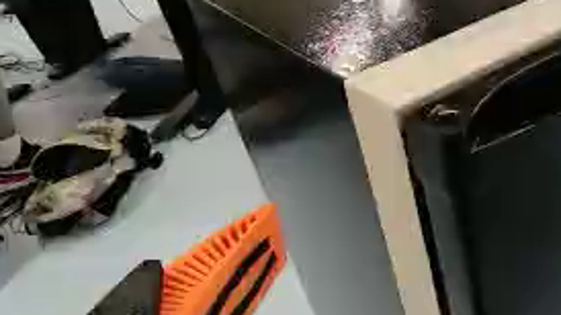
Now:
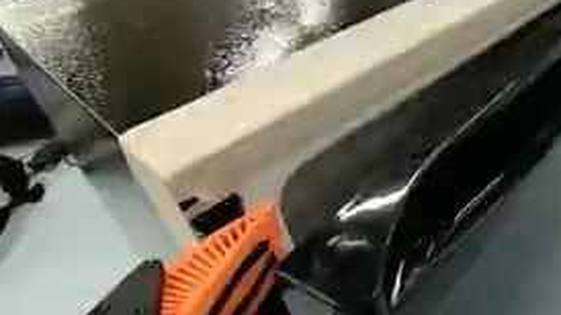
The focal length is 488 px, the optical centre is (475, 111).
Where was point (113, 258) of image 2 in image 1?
[218, 224]
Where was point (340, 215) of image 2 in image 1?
moved
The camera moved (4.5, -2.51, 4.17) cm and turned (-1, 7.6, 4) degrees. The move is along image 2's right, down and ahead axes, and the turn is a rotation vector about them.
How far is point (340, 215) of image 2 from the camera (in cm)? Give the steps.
In image 1: it moved, so can't triangulate
Depth by eye ≈ 18.2 cm
